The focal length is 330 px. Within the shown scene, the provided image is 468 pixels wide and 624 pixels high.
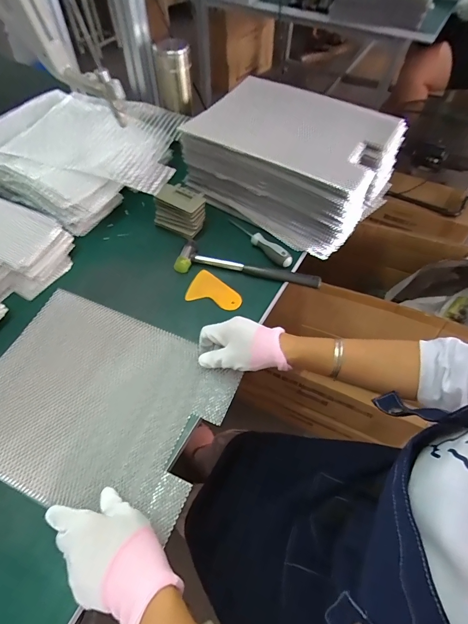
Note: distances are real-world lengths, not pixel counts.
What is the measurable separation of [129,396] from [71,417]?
7.9cm

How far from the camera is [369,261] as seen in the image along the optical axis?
0.81 meters

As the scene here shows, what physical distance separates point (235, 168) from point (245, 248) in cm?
13.8

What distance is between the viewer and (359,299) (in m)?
0.64

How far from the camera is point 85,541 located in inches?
12.40

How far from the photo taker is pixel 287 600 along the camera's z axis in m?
0.46

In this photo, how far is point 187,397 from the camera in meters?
0.45

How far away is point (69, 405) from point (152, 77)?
661 mm

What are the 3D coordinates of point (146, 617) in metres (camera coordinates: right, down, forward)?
(-0.074, 0.259, 0.282)

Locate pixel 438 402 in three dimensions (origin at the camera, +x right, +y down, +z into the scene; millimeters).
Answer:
(238, 106, 387)

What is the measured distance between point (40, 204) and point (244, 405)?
80.9 centimetres

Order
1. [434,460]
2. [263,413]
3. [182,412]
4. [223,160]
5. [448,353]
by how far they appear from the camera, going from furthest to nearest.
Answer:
[263,413] → [223,160] → [182,412] → [448,353] → [434,460]

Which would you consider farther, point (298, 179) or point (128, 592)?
point (298, 179)

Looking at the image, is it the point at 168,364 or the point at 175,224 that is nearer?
the point at 168,364

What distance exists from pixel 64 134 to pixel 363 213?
60.7cm

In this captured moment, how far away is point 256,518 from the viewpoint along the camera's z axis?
0.54m

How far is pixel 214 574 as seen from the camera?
1.647 ft

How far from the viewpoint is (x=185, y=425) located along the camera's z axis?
436 millimetres

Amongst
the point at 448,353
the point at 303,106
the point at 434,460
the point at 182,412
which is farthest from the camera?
the point at 303,106

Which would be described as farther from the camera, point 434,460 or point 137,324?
point 137,324

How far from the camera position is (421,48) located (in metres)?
1.34

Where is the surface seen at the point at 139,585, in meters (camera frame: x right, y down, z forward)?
(-0.082, 0.236, 0.287)

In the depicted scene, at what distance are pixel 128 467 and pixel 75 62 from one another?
888 millimetres
